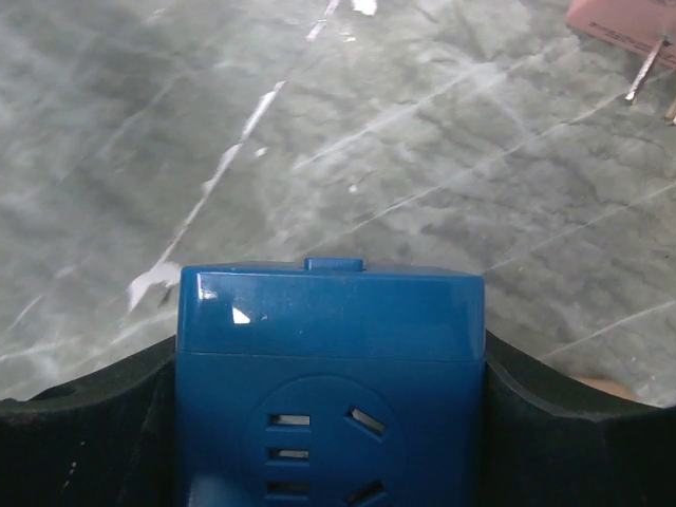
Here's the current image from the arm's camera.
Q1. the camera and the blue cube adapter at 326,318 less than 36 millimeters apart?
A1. no

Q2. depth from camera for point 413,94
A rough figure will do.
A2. about 153 millimeters

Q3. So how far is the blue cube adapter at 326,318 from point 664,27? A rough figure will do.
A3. about 110 millimeters

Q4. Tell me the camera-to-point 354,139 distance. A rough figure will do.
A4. about 161 millimeters

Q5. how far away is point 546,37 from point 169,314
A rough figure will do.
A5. about 175 millimeters

